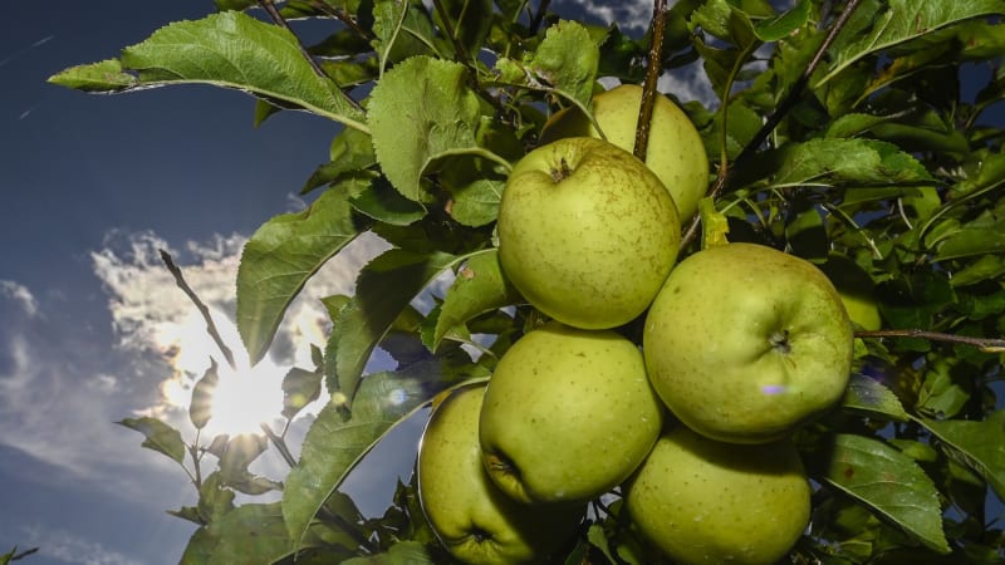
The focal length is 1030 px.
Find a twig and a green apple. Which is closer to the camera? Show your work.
Twig: at (199, 306), depth ≈ 45.9 cm
Green apple: at (748, 342), depth ≈ 35.0 cm
Compare the depths: 35.0 < 45.9
Closer: green apple
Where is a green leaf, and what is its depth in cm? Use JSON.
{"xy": [222, 64], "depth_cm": 36.6}
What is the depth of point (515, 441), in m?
0.372
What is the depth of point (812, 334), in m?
0.361
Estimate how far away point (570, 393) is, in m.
0.367
